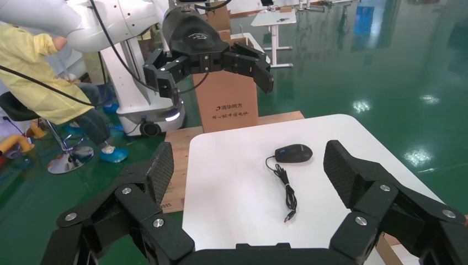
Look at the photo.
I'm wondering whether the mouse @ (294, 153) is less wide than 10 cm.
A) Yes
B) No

A

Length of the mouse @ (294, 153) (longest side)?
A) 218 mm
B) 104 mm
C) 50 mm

B

